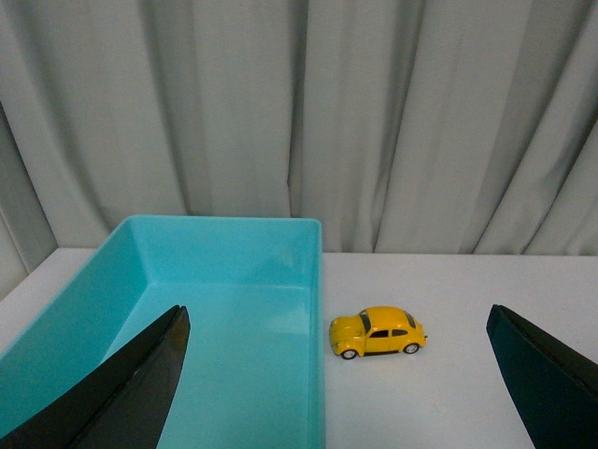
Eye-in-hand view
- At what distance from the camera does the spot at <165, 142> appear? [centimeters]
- 46.3 centimetres.
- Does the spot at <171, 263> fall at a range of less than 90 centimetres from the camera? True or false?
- True.
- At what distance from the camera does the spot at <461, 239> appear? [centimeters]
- 55.6 centimetres.
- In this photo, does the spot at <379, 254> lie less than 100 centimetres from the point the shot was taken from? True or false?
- True.
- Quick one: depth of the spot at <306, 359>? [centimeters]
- 39.9 centimetres.
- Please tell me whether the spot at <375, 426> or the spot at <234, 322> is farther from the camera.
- The spot at <234, 322>.
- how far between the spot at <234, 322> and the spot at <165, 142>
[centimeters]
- 23.7 centimetres.
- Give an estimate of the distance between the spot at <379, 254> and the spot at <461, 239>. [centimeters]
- 12.2 centimetres.
